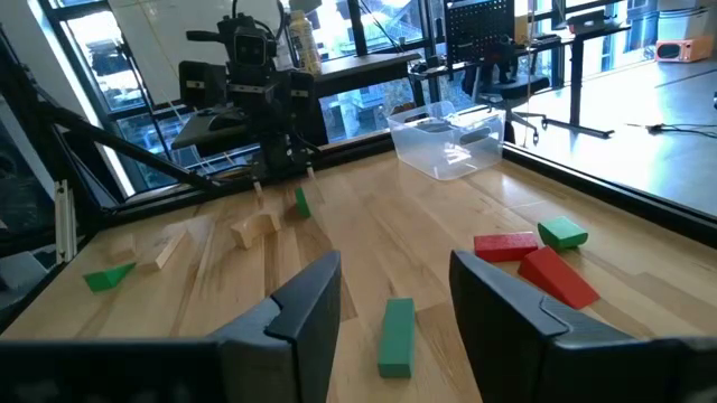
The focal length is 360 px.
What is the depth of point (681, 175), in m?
2.12
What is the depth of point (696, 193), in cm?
192.8
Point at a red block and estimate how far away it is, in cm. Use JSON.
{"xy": [543, 269], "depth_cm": 32.6}
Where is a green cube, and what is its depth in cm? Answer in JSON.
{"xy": [103, 280], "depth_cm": 47.6}
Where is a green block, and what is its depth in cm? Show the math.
Pixel: (397, 337)
Opposite edges: (382, 337), (413, 337)
Apparent size = 413 - 382 = 31 px
True size: about 2.5 cm
Depth = focal length * true size / apparent size = 360 * 2.5 / 31 = 29.0 cm
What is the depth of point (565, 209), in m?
0.44
